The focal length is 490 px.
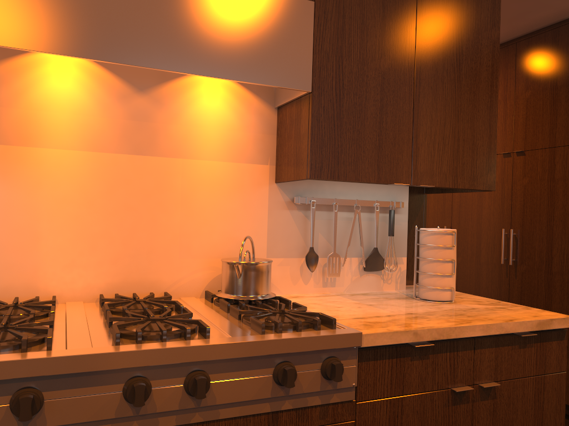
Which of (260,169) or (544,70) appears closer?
(260,169)

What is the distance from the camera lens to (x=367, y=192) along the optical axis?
219cm

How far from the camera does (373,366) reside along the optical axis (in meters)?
1.43

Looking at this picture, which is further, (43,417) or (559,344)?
(559,344)

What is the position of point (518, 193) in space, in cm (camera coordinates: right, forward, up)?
(166, 349, 14)

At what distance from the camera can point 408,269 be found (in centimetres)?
244

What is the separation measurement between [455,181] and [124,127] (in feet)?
4.27

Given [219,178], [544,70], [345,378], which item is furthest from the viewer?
[544,70]

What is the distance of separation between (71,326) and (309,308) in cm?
78

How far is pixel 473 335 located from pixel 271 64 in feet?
3.61

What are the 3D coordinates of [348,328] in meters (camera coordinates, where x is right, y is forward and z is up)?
(0.19, 1.43, -0.33)

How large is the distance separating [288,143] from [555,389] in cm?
131

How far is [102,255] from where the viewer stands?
1736mm

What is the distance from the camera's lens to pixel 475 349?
1.59 metres

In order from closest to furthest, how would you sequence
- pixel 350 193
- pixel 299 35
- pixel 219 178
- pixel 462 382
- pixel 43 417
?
pixel 43 417
pixel 462 382
pixel 299 35
pixel 219 178
pixel 350 193

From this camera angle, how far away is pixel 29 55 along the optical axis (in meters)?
1.64

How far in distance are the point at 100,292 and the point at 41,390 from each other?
2.25ft

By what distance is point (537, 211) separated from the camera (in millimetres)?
3348

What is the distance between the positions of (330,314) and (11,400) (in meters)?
0.95

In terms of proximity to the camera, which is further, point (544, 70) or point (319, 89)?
point (544, 70)

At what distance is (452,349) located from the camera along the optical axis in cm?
155

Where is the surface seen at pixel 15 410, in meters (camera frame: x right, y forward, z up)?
(-0.56, 1.03, -0.41)

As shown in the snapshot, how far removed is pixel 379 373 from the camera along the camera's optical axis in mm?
1441
